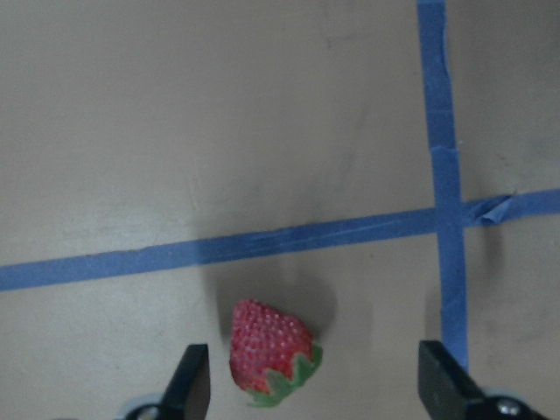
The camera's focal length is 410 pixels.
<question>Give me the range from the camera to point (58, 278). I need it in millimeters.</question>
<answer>Roughly 156 millimeters from the viewpoint.</answer>
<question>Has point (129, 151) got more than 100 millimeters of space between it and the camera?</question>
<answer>yep</answer>
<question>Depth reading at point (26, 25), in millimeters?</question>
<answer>I'd estimate 140 millimeters.</answer>
